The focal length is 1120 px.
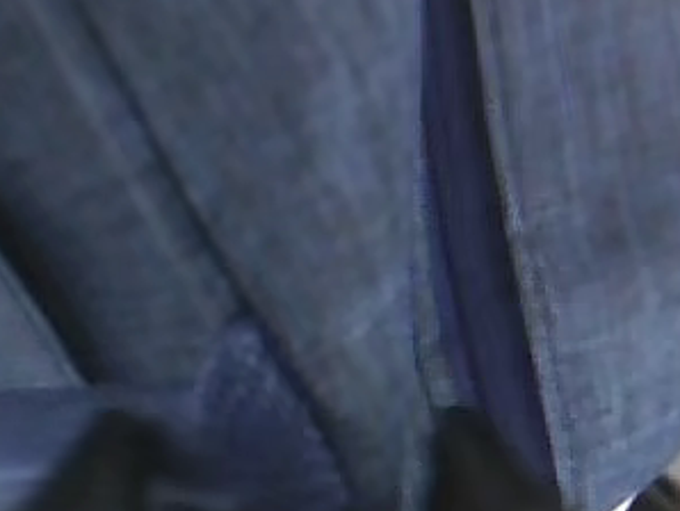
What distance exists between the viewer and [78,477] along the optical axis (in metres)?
0.099

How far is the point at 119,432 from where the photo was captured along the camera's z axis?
10.9 centimetres

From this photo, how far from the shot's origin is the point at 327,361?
0.102 m

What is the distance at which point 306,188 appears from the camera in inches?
3.90
